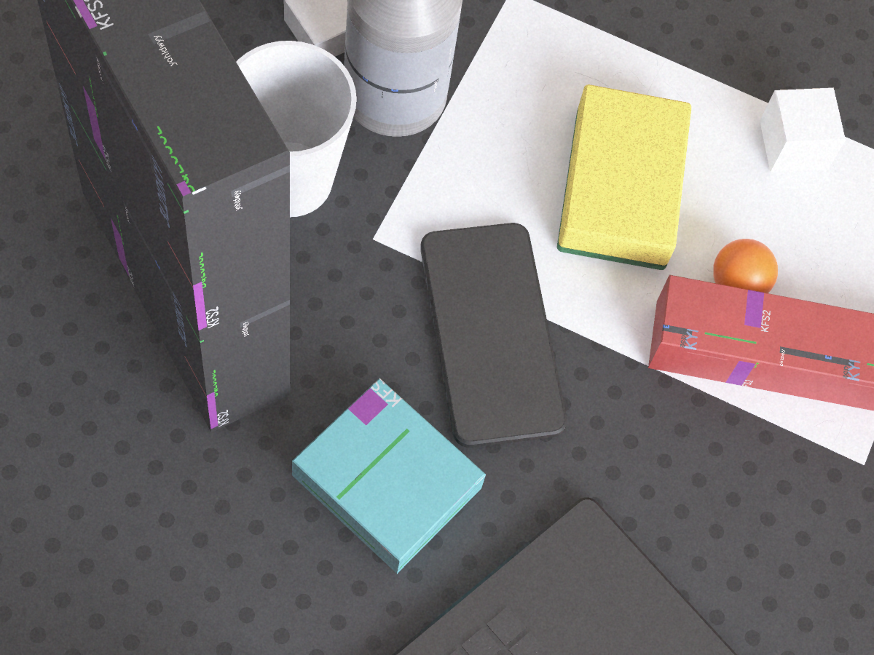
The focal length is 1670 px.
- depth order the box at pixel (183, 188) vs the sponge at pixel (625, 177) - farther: the sponge
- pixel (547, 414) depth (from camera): 39.5 inches
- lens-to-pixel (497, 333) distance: 40.2 inches
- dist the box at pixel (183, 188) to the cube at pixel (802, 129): 19.1 inches
